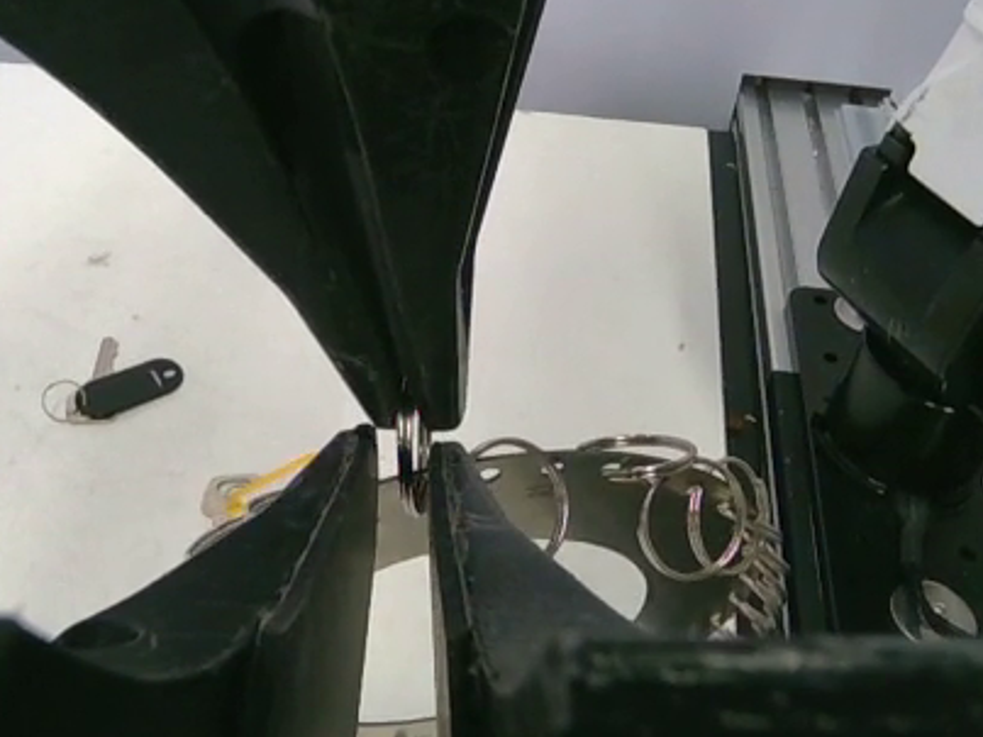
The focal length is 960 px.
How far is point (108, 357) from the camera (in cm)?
44.8
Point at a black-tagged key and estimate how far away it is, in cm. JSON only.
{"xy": [140, 384], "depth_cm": 43.2}
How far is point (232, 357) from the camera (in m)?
0.449
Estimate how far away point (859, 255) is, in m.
0.329
